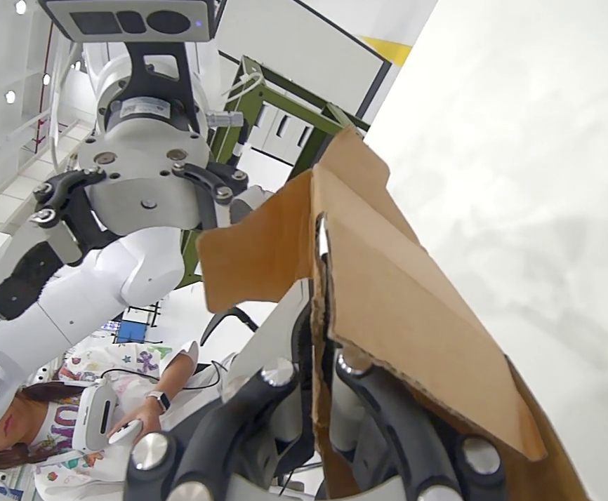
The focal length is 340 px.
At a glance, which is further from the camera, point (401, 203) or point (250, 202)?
point (401, 203)

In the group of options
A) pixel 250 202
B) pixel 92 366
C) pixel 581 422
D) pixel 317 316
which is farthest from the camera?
pixel 92 366

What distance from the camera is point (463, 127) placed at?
0.39 metres

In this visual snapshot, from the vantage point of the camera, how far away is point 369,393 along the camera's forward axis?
0.07m

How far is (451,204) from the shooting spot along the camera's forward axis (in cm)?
37.7

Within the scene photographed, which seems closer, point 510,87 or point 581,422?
point 581,422

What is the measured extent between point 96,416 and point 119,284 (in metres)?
0.50

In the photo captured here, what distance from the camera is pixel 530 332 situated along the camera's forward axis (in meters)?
0.26

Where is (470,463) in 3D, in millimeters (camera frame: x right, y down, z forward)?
(34, 43, 61)

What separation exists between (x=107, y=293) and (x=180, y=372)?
0.55 metres

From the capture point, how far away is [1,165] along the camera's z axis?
5534 mm

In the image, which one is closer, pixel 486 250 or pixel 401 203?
pixel 486 250

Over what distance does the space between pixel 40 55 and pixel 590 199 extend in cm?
807.0

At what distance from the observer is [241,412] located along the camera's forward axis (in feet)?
0.24

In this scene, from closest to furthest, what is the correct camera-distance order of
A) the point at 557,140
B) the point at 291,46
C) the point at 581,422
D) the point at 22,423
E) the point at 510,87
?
the point at 581,422 < the point at 557,140 < the point at 510,87 < the point at 22,423 < the point at 291,46

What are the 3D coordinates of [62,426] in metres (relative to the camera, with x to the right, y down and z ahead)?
(-0.563, 0.406, 0.748)

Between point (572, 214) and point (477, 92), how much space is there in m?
0.20

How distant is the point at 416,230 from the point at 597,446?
0.928ft

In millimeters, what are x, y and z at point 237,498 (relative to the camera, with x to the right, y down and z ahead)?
(-13, 46, 58)

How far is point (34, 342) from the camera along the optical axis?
41.7 cm

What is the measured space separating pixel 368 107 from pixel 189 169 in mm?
1782

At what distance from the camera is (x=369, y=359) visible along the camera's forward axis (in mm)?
77

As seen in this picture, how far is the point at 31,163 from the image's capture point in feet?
19.30
